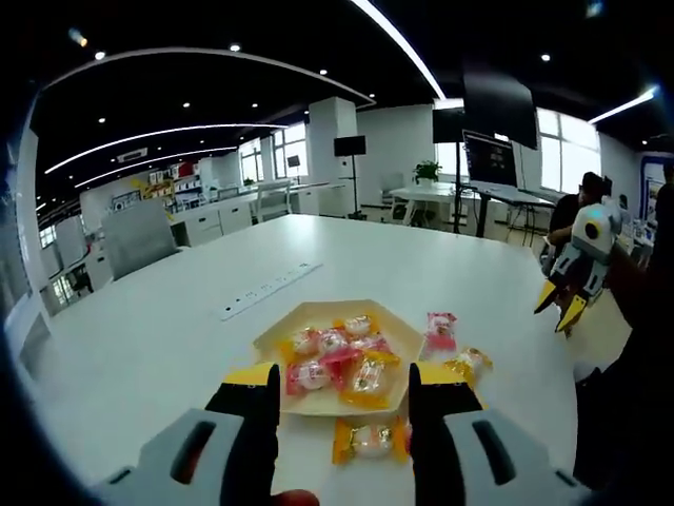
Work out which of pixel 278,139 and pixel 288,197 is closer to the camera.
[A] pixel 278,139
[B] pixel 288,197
B
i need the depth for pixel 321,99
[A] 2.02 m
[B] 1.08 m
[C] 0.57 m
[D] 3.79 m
D
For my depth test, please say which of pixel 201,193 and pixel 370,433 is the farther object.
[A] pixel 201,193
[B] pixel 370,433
A
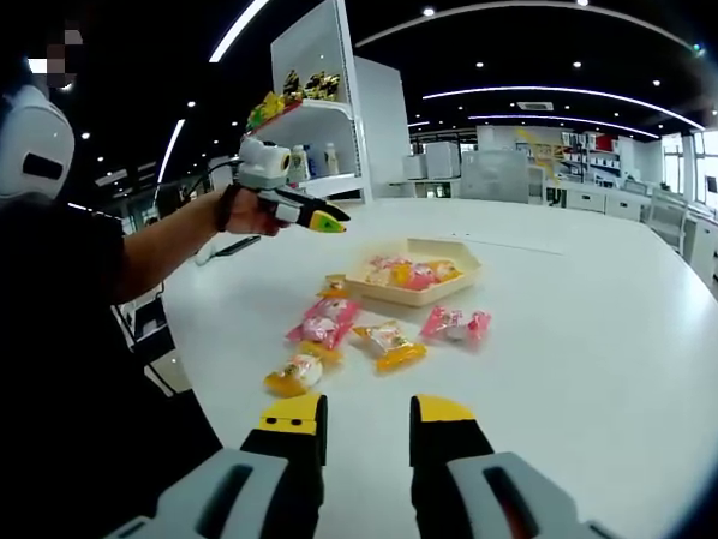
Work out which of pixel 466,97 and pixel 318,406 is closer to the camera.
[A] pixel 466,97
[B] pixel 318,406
B
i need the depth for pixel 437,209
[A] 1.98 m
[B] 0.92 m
B
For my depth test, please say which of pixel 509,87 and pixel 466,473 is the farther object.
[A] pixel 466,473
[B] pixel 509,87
B
